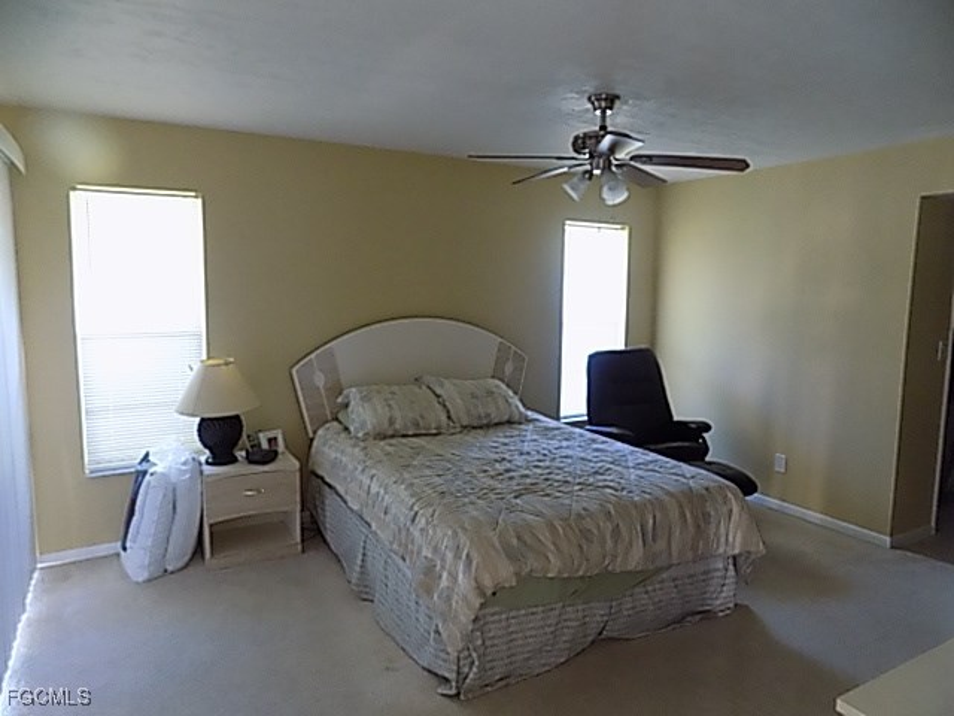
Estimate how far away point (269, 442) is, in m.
3.858
